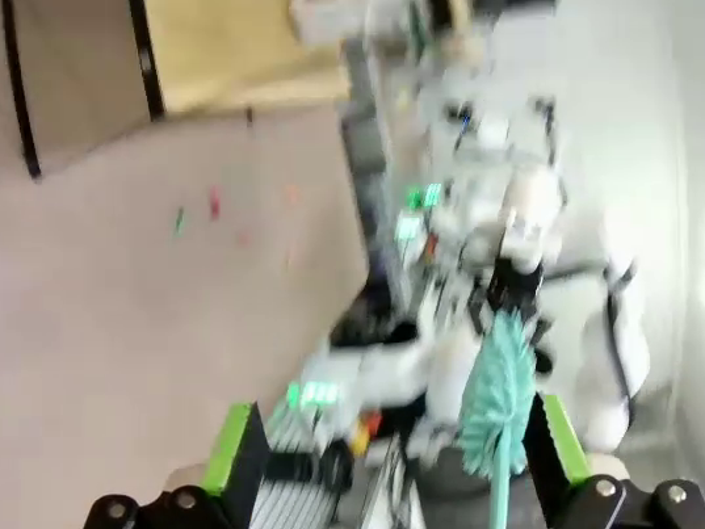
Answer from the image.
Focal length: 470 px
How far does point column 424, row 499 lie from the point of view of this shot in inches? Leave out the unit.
126.8

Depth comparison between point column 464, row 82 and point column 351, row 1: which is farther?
point column 464, row 82

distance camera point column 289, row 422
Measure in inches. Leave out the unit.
37.9

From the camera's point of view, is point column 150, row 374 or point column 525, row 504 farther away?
point column 525, row 504

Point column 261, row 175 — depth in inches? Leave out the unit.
27.5

